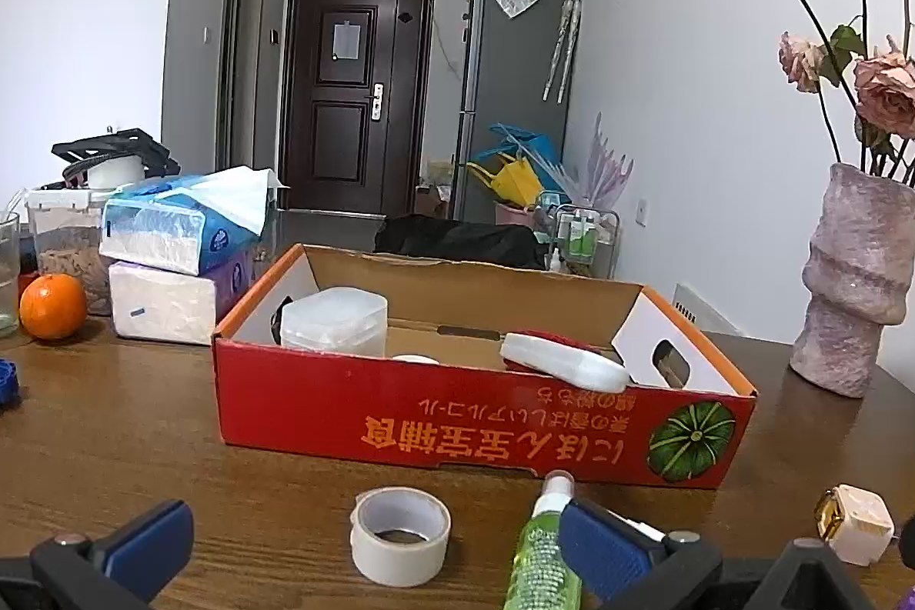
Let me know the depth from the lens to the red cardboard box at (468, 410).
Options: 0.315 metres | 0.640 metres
0.315 metres
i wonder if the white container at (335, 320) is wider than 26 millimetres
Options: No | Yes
Yes
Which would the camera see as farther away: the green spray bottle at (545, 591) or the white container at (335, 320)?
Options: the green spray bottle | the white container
the white container
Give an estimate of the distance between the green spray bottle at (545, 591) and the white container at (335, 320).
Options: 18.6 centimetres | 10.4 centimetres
18.6 centimetres
